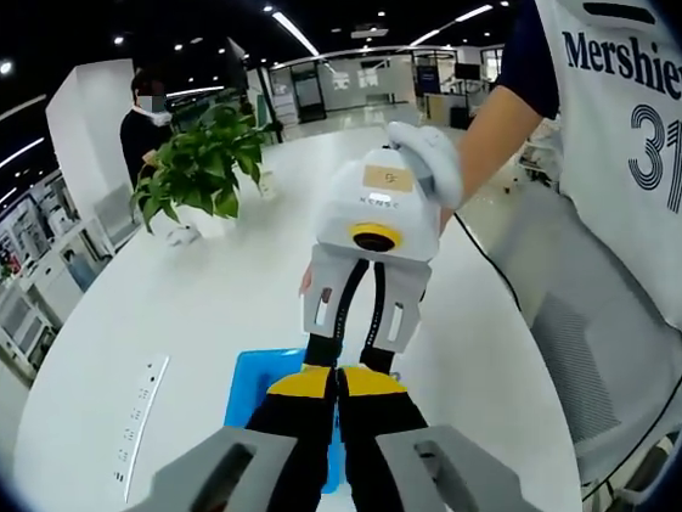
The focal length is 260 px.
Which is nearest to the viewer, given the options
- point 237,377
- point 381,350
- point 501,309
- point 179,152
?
point 381,350

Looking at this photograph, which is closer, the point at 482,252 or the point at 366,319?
the point at 366,319

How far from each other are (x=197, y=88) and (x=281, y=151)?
17.094ft

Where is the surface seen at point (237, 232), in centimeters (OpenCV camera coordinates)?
(-28.3, -6.3, 66.4)

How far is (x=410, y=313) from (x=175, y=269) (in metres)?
0.624

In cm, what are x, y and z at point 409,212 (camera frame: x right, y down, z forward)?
(3.4, -2.2, 12.3)

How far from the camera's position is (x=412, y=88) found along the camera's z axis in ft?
17.504

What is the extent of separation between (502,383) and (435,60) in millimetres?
7131

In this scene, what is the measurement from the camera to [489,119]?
0.751 ft

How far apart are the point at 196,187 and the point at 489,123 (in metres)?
0.568

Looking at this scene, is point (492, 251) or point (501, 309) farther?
point (492, 251)

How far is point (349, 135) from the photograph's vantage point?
148.9 centimetres

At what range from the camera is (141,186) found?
493 millimetres

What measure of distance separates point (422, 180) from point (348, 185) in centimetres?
4.1

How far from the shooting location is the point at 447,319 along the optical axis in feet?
1.120

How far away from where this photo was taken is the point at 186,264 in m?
0.578

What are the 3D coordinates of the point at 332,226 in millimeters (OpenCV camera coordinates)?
(-5, -16, 140)

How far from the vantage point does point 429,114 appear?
449.7cm

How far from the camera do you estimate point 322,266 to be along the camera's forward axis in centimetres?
18.4

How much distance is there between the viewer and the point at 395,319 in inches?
6.58

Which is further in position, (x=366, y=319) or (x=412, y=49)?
(x=412, y=49)

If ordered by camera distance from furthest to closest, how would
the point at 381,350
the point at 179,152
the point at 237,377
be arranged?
the point at 179,152 → the point at 237,377 → the point at 381,350

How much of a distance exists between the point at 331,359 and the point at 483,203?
2413mm
